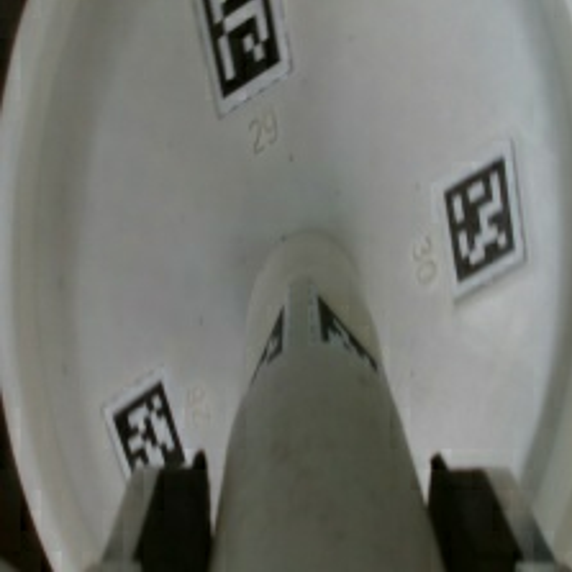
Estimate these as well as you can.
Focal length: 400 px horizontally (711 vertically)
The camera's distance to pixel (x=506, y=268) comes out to 13.9 centimetres.
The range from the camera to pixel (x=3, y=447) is 15.1 centimetres.
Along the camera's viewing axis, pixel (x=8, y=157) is 12.0 centimetres out.
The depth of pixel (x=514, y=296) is 14.0 centimetres.
